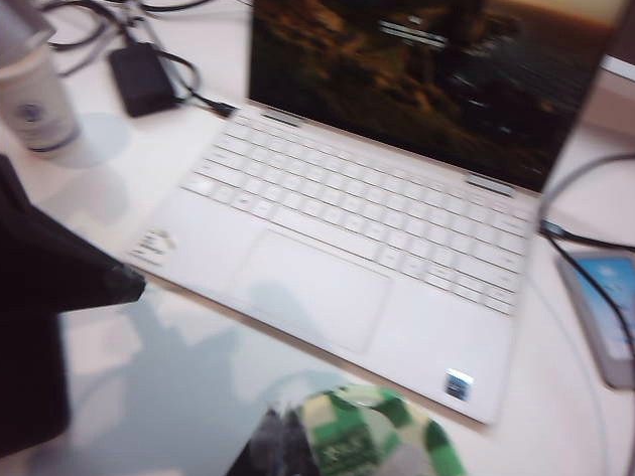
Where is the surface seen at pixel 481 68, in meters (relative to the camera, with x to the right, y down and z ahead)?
(0.132, -0.136, 0.370)

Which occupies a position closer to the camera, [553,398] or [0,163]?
[0,163]

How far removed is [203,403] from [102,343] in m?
0.088

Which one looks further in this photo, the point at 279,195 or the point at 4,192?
the point at 279,195

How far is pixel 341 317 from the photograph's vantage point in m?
0.335

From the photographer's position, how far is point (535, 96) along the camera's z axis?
1.194 ft

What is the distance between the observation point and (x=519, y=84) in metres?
0.364

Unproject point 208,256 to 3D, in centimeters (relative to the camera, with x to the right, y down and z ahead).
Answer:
(-8.7, 1.4, 36.4)

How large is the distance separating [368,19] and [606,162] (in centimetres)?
26.0

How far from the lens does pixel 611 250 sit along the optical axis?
37.3cm

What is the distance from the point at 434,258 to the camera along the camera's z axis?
36.2 cm

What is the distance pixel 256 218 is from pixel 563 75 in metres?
0.265

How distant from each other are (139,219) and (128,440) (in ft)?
0.580

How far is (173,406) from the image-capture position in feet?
1.005

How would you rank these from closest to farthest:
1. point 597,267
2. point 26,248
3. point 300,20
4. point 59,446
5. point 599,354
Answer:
point 26,248 < point 59,446 < point 599,354 < point 597,267 < point 300,20

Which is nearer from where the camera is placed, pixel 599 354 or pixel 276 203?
pixel 599 354

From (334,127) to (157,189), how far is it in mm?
175

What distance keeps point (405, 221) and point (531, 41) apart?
0.165 metres

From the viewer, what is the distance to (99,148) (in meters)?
0.438

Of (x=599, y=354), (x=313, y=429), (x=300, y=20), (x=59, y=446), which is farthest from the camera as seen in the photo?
(x=300, y=20)

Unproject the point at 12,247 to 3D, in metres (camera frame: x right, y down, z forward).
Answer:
(-0.111, 0.003, 0.168)

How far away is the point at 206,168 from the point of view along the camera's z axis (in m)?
0.416

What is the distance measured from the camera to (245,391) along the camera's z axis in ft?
1.022
